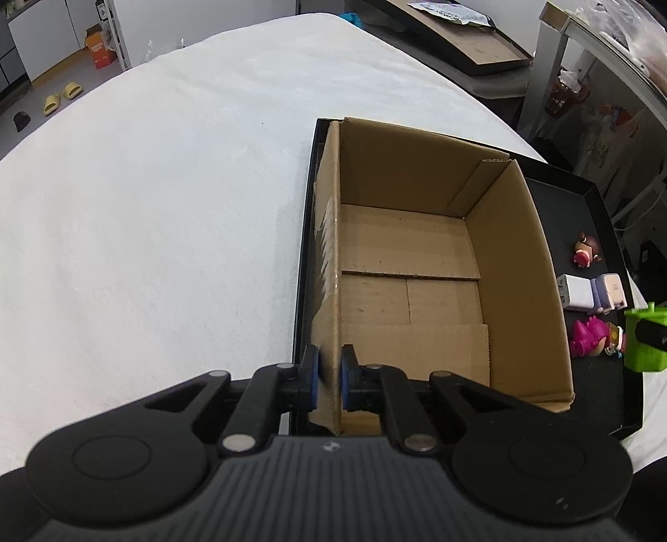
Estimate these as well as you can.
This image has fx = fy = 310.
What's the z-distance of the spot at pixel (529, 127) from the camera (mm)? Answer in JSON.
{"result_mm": 525}
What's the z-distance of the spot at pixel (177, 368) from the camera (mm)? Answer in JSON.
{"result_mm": 205}
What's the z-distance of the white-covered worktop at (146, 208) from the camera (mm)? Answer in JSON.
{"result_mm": 261}
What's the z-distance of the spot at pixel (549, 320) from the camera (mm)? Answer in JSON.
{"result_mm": 160}
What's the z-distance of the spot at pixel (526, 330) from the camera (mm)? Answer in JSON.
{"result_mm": 180}
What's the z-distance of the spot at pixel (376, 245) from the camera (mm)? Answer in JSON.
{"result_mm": 250}
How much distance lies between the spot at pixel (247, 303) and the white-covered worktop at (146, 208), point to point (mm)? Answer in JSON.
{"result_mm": 149}
